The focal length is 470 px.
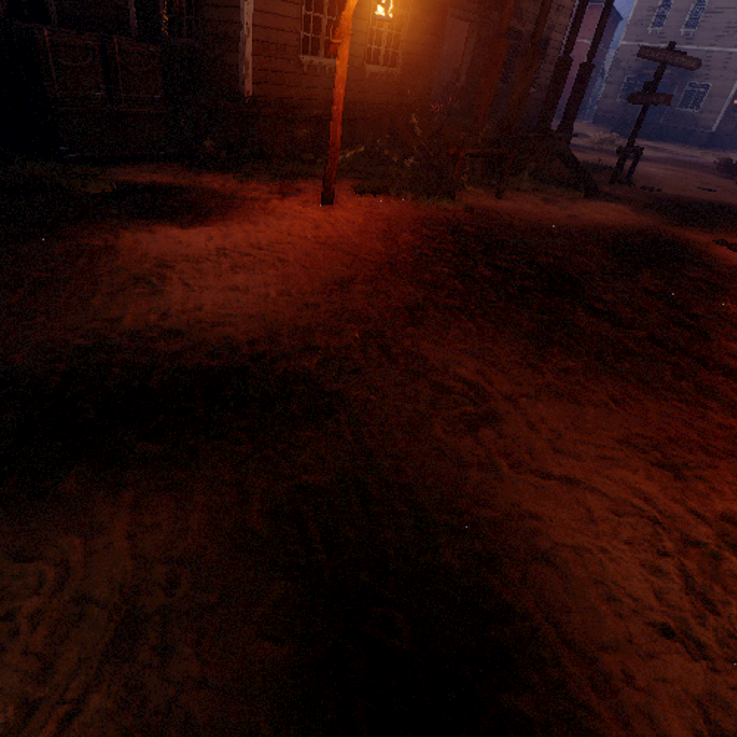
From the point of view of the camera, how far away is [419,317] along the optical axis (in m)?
4.75

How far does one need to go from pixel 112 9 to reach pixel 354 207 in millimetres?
6571

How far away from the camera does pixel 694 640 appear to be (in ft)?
7.19

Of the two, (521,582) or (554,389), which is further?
(554,389)

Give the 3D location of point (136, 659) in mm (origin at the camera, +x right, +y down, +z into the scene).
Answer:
(-895, 1121, 1669)

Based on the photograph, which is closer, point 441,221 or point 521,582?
point 521,582

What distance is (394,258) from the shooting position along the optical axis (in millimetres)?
6186

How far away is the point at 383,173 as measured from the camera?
11.0 metres

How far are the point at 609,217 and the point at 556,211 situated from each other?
3.90 feet

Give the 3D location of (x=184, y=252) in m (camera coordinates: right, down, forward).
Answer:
(-2.08, -1.29, 5.27)

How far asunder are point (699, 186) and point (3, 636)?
2060 cm

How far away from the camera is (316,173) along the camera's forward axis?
392 inches

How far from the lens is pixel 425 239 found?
23.4 feet

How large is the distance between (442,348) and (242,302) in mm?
1900

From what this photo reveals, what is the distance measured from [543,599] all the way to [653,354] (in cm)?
347

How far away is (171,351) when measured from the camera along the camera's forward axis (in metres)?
3.53

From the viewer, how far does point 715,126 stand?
106 feet

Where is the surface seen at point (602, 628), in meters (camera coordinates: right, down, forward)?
(1.05, 1.18, 2.14)

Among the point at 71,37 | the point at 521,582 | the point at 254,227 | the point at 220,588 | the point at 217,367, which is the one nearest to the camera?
the point at 220,588

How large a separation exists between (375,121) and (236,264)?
874 centimetres

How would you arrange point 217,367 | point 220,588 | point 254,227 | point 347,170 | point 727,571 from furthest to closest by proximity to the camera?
point 347,170
point 254,227
point 217,367
point 727,571
point 220,588

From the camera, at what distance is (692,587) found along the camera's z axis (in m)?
2.45

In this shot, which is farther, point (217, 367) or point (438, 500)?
point (217, 367)
